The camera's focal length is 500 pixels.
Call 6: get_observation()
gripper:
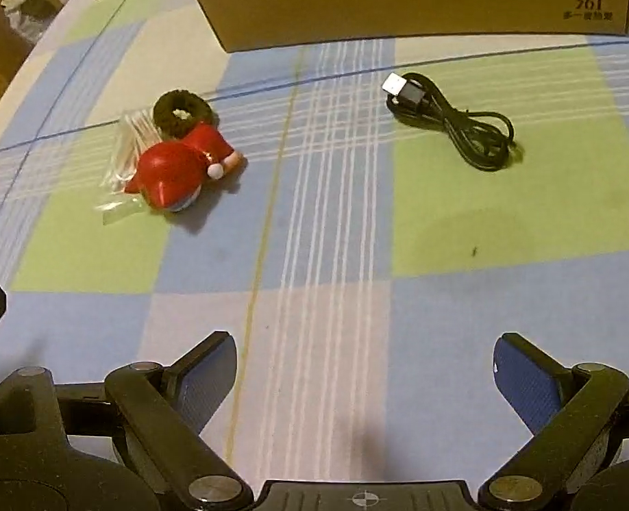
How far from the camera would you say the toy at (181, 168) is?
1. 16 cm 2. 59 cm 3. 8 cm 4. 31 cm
4. 31 cm

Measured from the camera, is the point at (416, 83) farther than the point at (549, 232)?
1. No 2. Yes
2. Yes

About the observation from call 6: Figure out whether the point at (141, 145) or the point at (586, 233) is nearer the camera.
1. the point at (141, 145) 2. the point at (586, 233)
2. the point at (586, 233)

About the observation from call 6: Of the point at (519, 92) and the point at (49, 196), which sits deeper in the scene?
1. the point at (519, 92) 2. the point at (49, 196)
2. the point at (49, 196)

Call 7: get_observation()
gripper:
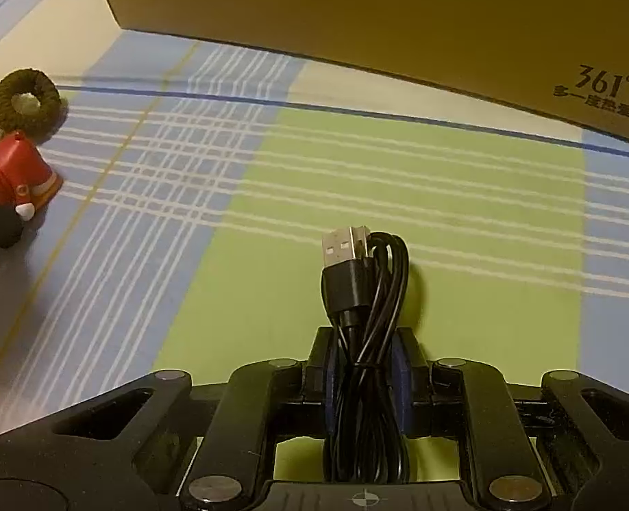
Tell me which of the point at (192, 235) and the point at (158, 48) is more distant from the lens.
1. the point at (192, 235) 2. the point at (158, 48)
2. the point at (158, 48)

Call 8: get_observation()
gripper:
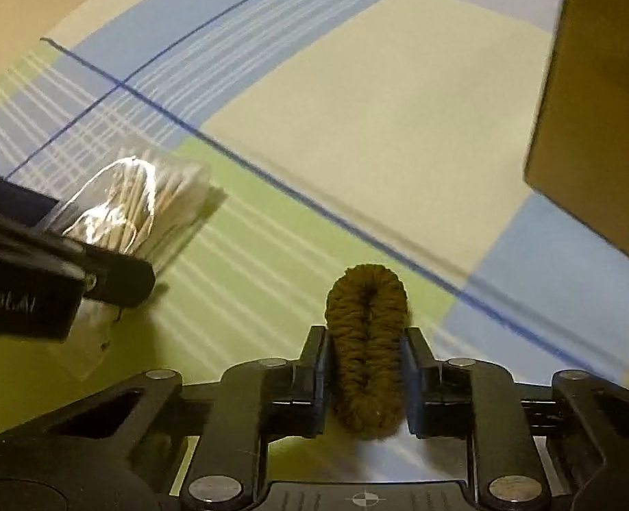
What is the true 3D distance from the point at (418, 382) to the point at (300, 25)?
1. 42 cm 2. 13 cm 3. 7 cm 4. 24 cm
4. 24 cm

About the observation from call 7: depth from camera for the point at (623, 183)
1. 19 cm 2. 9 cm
1. 19 cm

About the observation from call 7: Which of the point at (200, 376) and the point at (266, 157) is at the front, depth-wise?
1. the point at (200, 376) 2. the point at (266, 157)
1. the point at (200, 376)

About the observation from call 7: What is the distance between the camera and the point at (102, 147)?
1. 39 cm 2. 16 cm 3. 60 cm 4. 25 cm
4. 25 cm

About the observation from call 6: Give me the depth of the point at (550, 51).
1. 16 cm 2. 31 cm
2. 31 cm

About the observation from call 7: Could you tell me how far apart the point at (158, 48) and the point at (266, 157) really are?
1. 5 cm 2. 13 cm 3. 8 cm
2. 13 cm

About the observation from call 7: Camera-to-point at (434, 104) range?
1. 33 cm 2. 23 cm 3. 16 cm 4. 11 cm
2. 23 cm

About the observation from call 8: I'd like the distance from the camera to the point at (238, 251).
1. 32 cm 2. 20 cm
2. 20 cm

